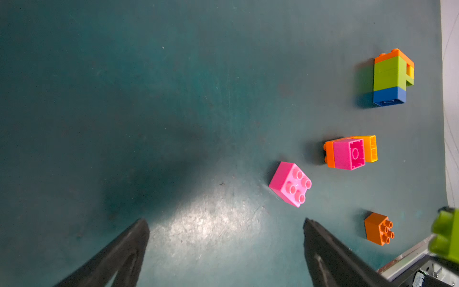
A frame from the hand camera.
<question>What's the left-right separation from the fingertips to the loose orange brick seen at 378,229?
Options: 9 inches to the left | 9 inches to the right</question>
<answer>9 inches to the right</answer>
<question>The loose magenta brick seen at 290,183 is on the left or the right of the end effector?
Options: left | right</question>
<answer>right</answer>
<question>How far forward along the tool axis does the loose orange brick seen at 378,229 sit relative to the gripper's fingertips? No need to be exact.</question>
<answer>4 inches.</answer>
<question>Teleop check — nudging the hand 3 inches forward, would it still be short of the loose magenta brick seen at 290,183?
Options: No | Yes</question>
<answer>No</answer>
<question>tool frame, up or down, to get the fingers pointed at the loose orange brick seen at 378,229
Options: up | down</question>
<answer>down</answer>
